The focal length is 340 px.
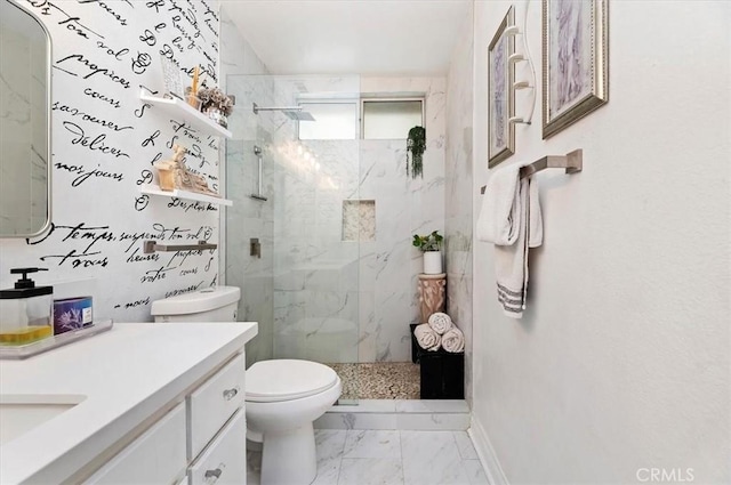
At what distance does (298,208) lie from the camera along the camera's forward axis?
2350 millimetres

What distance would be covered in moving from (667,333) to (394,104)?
2.89 meters

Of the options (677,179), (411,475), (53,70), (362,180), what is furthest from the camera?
(362,180)

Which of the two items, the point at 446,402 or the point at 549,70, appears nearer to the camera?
the point at 549,70

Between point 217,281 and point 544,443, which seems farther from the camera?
point 217,281

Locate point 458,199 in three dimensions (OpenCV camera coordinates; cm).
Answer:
(66, -31, 240)

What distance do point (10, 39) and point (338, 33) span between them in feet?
5.92

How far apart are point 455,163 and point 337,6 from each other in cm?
127

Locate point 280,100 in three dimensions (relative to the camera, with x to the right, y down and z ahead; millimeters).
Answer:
(-591, -983, 2371)

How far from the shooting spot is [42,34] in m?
1.01

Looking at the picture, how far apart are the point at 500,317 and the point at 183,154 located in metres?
1.62

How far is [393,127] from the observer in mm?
3117

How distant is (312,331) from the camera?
232 cm

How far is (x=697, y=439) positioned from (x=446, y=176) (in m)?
2.56

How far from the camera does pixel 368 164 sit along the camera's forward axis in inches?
118

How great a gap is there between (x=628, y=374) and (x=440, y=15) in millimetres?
2184

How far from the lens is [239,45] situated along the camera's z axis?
2.31m

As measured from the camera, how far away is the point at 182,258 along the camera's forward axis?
5.61 ft

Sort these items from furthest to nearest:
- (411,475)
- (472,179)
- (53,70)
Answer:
(472,179) > (411,475) > (53,70)

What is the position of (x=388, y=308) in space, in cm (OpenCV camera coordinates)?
(21, 58, 301)

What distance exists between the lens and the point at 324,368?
176cm

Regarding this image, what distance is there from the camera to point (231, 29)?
2197mm

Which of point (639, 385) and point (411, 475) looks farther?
point (411, 475)
